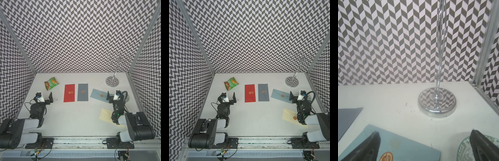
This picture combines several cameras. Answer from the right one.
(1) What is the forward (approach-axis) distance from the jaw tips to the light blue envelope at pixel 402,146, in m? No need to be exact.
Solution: 0.07 m in the pointing direction.
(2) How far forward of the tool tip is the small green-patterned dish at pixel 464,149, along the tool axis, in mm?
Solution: 58 mm ahead.
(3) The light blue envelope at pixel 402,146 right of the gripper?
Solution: no
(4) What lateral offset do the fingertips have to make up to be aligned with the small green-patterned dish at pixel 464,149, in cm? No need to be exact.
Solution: Something like 10 cm right.
